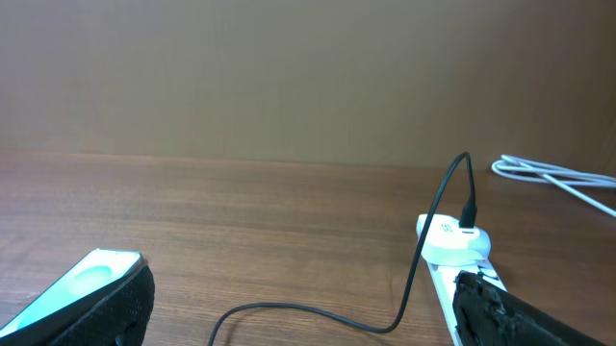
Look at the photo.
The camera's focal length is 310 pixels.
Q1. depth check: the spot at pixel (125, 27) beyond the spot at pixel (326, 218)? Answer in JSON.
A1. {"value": true}

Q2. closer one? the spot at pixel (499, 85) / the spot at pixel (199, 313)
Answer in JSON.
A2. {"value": "spot at pixel (199, 313)"}

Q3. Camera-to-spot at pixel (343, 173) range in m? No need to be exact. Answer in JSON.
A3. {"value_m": 0.60}

